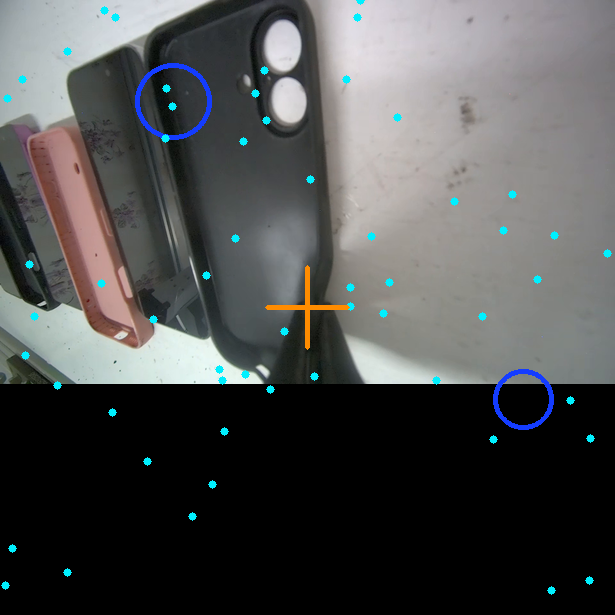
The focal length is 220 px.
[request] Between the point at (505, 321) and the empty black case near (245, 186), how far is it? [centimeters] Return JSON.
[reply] {"value_cm": 10.5}
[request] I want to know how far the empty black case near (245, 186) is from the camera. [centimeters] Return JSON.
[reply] {"value_cm": 9.5}
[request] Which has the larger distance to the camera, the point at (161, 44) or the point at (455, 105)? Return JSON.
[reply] {"value": "point at (161, 44)"}
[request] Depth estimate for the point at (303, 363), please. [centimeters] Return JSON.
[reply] {"value_cm": 6.3}
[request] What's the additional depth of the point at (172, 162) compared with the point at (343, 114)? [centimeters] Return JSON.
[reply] {"value_cm": 2.5}
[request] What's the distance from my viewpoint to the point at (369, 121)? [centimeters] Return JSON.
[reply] {"value_cm": 7.4}
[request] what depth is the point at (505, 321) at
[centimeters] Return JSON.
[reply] {"value_cm": 7.2}
